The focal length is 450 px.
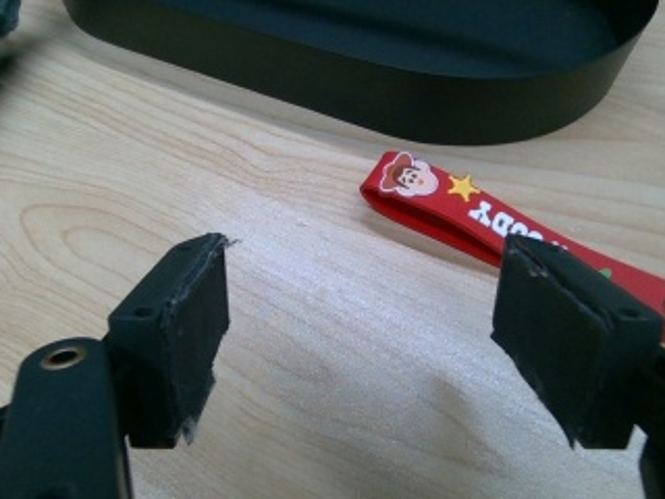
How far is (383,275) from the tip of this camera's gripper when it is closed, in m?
0.029

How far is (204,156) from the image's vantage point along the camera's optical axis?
0.564 ft

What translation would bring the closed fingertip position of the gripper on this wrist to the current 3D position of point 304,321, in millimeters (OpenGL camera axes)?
(-15, -14, -19)

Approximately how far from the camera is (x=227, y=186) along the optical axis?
16.3cm

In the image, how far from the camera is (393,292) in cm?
13.6

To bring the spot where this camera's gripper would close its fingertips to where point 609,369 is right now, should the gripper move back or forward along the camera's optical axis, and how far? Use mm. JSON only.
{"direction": "back", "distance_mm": 46}

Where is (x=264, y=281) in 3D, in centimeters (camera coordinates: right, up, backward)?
(-2.1, -1.0, -14.0)

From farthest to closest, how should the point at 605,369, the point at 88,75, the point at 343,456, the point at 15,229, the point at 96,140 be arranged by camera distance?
the point at 88,75, the point at 96,140, the point at 15,229, the point at 343,456, the point at 605,369

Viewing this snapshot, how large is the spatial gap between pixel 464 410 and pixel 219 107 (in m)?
0.148

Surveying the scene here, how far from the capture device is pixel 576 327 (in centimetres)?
7.2

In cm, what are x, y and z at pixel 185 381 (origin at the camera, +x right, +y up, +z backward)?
(-2.3, -2.1, -7.1)

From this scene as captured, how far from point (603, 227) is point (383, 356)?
0.086 m

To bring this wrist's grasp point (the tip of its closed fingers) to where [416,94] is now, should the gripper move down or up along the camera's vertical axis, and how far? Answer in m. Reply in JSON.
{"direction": "up", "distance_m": 0.060}

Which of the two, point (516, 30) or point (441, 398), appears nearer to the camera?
point (441, 398)

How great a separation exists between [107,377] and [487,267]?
0.113 metres

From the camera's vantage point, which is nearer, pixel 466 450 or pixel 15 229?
pixel 466 450

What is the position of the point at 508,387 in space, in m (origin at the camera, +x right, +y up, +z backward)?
(0.046, -0.036, -0.119)

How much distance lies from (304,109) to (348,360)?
0.108 metres

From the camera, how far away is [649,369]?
66mm

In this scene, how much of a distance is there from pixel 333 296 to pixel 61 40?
199mm

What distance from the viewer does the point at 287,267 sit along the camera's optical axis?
142 millimetres

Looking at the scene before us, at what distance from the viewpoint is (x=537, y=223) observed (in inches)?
5.50

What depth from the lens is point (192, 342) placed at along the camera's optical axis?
0.074 m

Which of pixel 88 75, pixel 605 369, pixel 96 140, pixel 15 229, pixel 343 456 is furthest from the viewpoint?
pixel 88 75

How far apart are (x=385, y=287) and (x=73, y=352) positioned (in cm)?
9.1

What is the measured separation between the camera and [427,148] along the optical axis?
17.0cm

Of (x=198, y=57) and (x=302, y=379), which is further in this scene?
(x=198, y=57)
